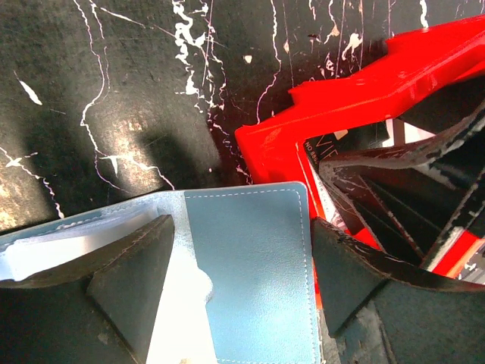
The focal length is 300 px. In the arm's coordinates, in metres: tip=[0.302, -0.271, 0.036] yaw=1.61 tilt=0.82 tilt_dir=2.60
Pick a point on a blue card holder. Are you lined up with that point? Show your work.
Blue card holder: pixel (250, 265)
Going straight down, the gripper lands at: (239, 223)
Error right in the image ≈ 0.002 m
Error up in the image ≈ -0.020 m
Image right, in the arm's axes = (cos(yaw), sin(yaw)) = (cos(1.61), sin(1.61)) = (-0.039, 0.999)
Image up, in the arm's axes = (-sin(yaw), cos(yaw)) = (-0.999, -0.039)
Move = error right × image right + error up × image up = 0.002 × (-0.039, 0.999) + (-0.020) × (-0.999, -0.039) = (0.020, 0.003) m
Target = tip + move = (0.302, -0.271) + (0.020, 0.003) = (0.322, -0.268) m
Distance to move = √(0.020² + 0.003²) = 0.02022 m
Lined up (within 0.02 m)? 0.02022 ≥ 0.02, so no
